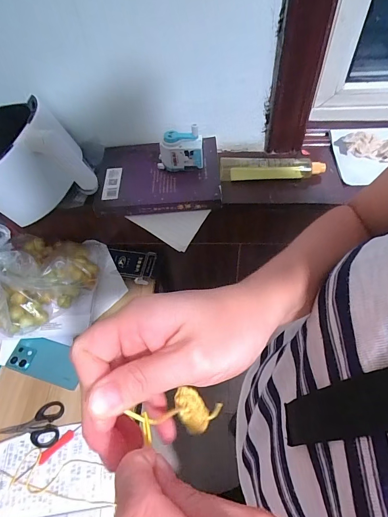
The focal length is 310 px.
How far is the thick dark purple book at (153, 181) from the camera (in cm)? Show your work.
Edges: (98, 180), (219, 169)
Physical size parallel to the image plane ~ 24.4 cm
Size in pixels = sqrt((219 - 98)**2 + (180 - 169)**2) = 121 px
Distance from the camera = focal length * physical size / size in pixels = 310 * 24.4 / 121 = 62.5 cm
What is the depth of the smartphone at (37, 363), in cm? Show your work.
Edges: (7, 360), (78, 385)
Physical size parallel to the image plane ~ 15.2 cm
Size in pixels = sqrt((78 - 7)**2 + (385 - 360)**2) = 75 px
Distance from the camera = focal length * physical size / size in pixels = 310 * 15.2 / 75 = 62.8 cm
